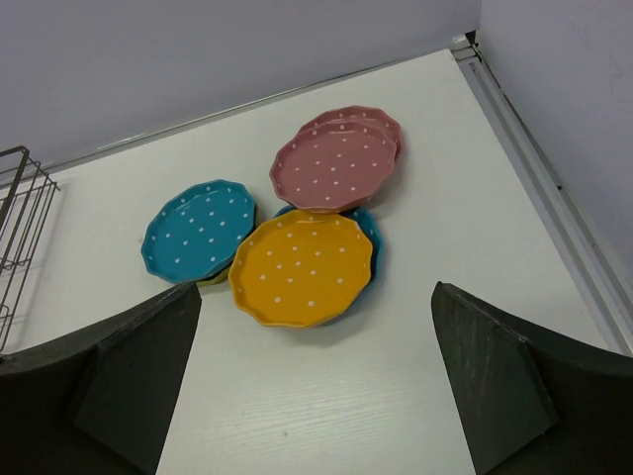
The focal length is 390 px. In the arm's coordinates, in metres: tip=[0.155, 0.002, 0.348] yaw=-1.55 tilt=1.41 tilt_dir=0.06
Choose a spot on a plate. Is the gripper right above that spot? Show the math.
Plate: pixel (300, 269)
Going straight down, the gripper lands at: (400, 409)
Gap right in the picture ≈ -0.112 m
Gap up in the picture ≈ 0.175 m
Picture right, in the arm's axes = (cos(yaw), sin(yaw)) = (cos(-1.55), sin(-1.55)) = (0.021, -1.000)
Picture up, in the arm's axes = (-sin(yaw), cos(yaw)) = (1.000, 0.021)
Move = gap right × picture right + gap up × picture up = -0.112 × (0.021, -1.000) + 0.175 × (1.000, 0.021) = (0.173, 0.116) m
Target = tip + move = (0.155, 0.002) + (0.173, 0.116) = (0.328, 0.118) m
Distance to move = √(0.173² + 0.116²) = 0.208 m
Lined up (within 0.02 m)? 0.208 ≥ 0.02, so no
